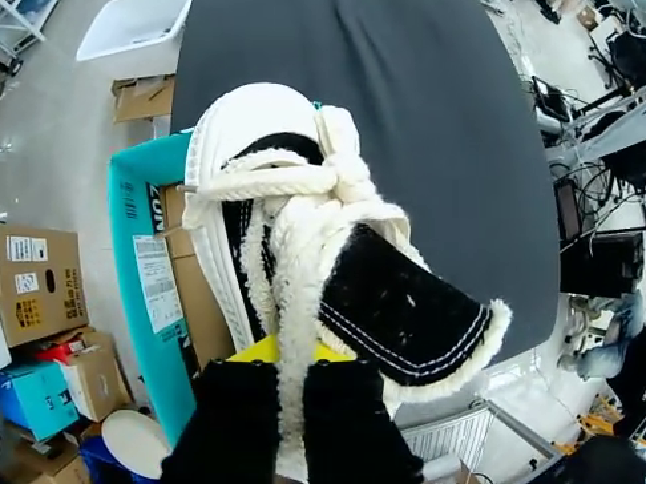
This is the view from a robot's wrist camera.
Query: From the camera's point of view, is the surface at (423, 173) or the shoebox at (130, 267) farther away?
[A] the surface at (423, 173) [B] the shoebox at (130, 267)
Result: A
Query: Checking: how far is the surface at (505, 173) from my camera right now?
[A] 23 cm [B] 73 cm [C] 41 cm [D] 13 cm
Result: C
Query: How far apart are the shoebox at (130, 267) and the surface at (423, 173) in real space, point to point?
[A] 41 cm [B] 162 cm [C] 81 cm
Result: A
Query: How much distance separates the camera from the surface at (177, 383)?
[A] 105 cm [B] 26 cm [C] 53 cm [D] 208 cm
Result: B
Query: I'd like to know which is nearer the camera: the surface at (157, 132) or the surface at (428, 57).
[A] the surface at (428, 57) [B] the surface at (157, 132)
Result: A
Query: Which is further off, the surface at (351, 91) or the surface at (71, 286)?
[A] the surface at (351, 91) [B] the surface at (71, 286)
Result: B
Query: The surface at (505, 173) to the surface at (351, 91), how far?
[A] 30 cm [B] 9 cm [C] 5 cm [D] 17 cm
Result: A
